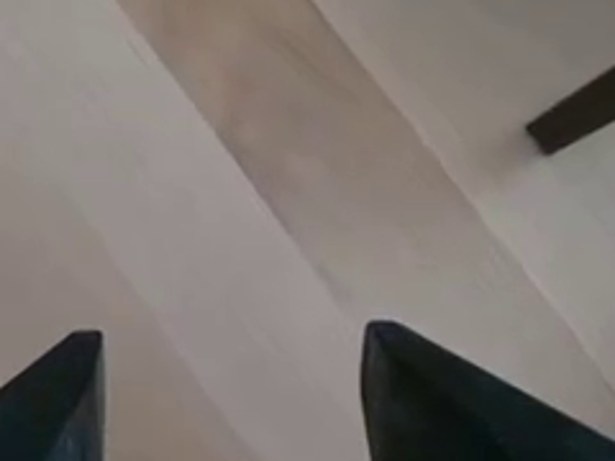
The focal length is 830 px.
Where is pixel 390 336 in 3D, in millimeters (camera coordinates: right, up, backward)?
(10, -13, -107)

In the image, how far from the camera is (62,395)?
0.081 m

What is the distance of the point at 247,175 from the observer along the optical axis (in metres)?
0.245

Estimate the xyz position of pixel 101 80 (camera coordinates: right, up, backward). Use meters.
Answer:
(-0.062, 0.045, -0.243)

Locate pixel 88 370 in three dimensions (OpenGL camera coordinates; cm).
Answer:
(-2.4, -1.6, -9.0)

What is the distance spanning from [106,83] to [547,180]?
0.131 meters

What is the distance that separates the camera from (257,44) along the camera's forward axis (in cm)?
25.1

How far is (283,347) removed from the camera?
23.9 centimetres

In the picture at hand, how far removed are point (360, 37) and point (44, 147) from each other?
0.099 meters

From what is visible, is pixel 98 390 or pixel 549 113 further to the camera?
pixel 549 113

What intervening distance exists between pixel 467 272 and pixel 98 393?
168 millimetres

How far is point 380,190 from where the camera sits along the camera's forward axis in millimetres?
249

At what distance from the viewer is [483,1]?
0.261 meters

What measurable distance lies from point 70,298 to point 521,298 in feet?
0.420

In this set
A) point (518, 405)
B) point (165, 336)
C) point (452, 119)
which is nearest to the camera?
point (518, 405)

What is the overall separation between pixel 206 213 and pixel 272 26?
6.0 cm

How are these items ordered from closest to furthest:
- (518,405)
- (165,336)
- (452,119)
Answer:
(518,405)
(165,336)
(452,119)

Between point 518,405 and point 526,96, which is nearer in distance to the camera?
point 518,405

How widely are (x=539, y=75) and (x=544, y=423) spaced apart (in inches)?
7.60

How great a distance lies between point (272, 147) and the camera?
247 mm

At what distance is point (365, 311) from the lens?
244 mm

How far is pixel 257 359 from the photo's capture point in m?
0.238
